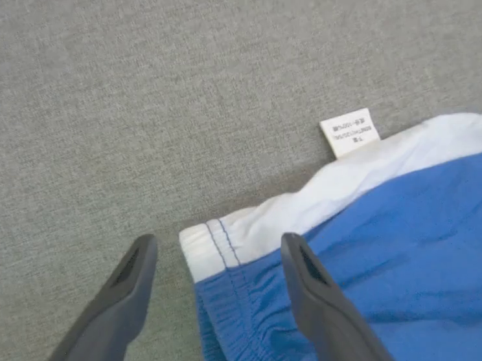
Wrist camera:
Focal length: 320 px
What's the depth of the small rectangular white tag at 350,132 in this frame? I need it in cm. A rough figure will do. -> approximately 15 centimetres
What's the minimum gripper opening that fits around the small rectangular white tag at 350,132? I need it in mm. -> approximately 24 millimetres
